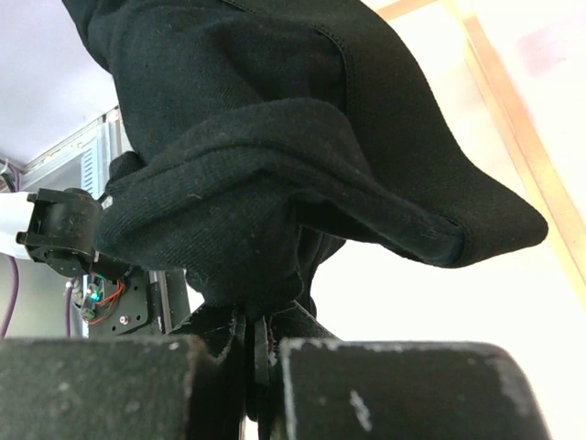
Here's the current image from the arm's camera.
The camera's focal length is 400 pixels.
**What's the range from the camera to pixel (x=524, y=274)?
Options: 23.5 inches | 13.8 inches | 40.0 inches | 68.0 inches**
13.8 inches

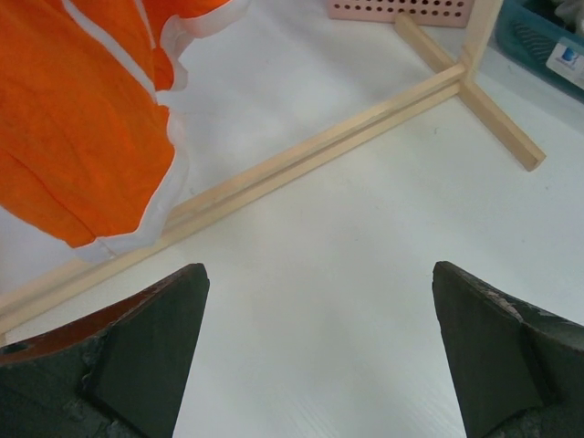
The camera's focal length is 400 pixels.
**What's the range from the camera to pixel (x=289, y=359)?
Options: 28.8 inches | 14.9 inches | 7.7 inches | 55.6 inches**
14.9 inches

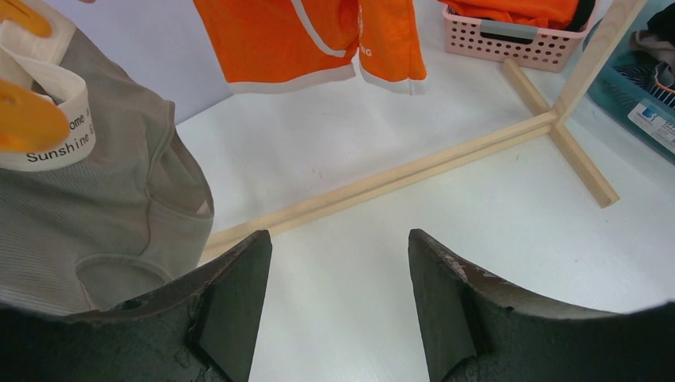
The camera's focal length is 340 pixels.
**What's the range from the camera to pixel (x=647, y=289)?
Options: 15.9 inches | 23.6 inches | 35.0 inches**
15.9 inches

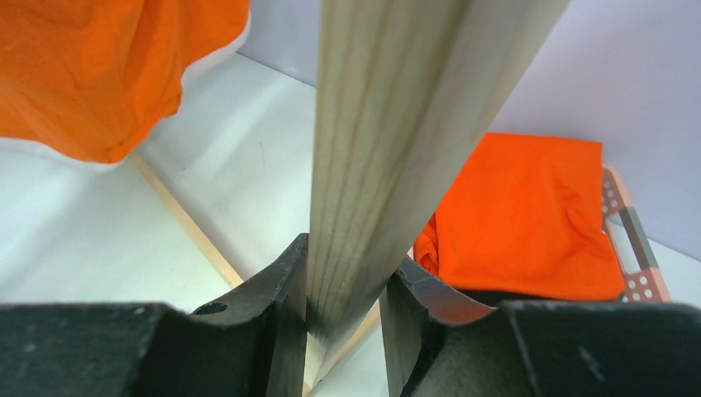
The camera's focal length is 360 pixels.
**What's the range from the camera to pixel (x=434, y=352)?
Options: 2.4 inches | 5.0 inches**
2.4 inches

